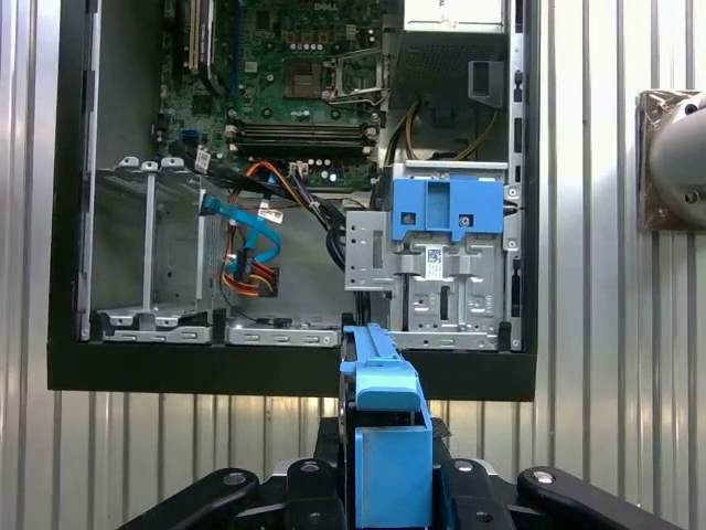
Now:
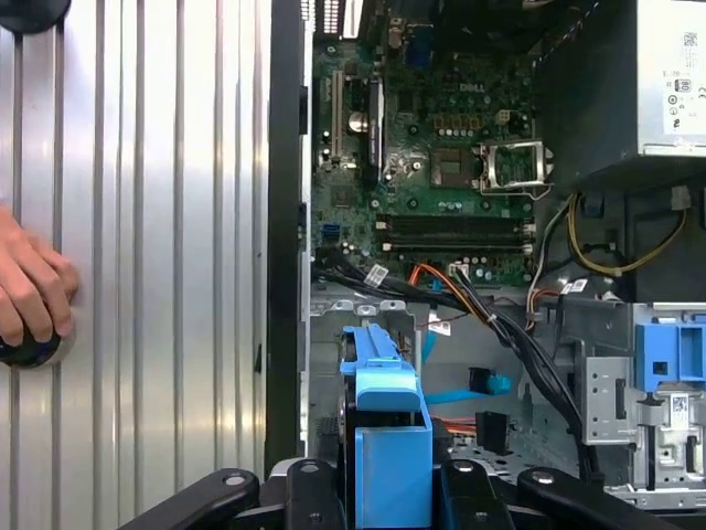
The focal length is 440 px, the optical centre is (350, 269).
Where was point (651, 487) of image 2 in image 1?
[404, 331]
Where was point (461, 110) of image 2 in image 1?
[315, 28]
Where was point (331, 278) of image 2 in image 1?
hidden
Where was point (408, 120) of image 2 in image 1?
[265, 38]
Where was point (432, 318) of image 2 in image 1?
[264, 206]
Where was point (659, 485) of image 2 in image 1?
[412, 329]
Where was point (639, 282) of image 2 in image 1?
hidden
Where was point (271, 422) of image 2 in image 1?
[55, 252]
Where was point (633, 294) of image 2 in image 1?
hidden
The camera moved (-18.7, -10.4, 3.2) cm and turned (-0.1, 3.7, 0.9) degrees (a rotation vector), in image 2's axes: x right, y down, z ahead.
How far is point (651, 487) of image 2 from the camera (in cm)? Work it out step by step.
Match in image 1: (404, 331)
Lens distortion: small
Corrected for the turn = (404, 331) rotated by (0.1, -3.7, -0.9) degrees = (376, 329)
Shift in x = 376 − 651 = -275 px
Pixels from centre = 376 − 350 = 26 px
Depth = (focal length × move right − pixels from centre × move ahead) / shift = (440 × (-18.7) − 26 × 3.2) / (-275) = (-8228 − 83.2) / (-275) = -8311.2 / (-275) = 30.2 cm
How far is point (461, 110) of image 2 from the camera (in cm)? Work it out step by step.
Match in image 1: (315, 28)
Lens distortion: small
Corrected for the turn = (315, 28) rotated by (0.1, -3.7, -0.9) degrees = (282, 26)
Shift in x = 282 − 461 = -179 px
Pixels from centre = 282 − 350 = -68 px
Depth = (focal length × move right − pixels from centre × move ahead) / shift = (440 × (-18.7) − (-68) × 3.2) / (-179) = (-8228 − (-217.6)) / (-179) = -8010.4 / (-179) = 44.8 cm
